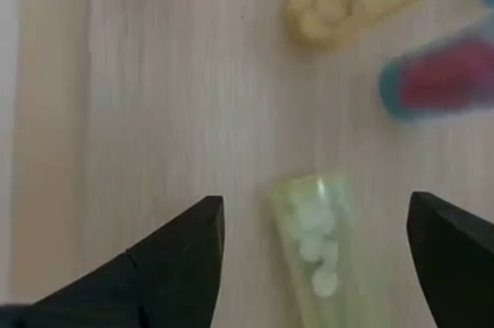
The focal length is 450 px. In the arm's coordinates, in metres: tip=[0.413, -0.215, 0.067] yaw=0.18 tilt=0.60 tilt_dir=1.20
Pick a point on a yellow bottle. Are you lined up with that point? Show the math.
Yellow bottle: pixel (313, 248)
Where the gripper would land if lowered straight down: (283, 212)
Gap right in the picture ≈ 0.010 m
Gap up in the picture ≈ -0.011 m
Picture right, in the arm's axes = (cos(yaw), sin(yaw)) = (cos(0.18), sin(0.18)) = (0.984, 0.179)
Picture up, in the arm's axes = (-sin(yaw), cos(yaw)) = (-0.179, 0.984)
Move = gap right × picture right + gap up × picture up = 0.010 × (0.984, 0.179) + (-0.011) × (-0.179, 0.984) = (0.012, -0.009) m
Target = tip + move = (0.413, -0.215) + (0.012, -0.009) = (0.425, -0.224) m
Distance to move = √(0.012² + (-0.009)²) = 0.015 m
Lined up (within 0.02 m)? 0.015 < 0.02, so yes
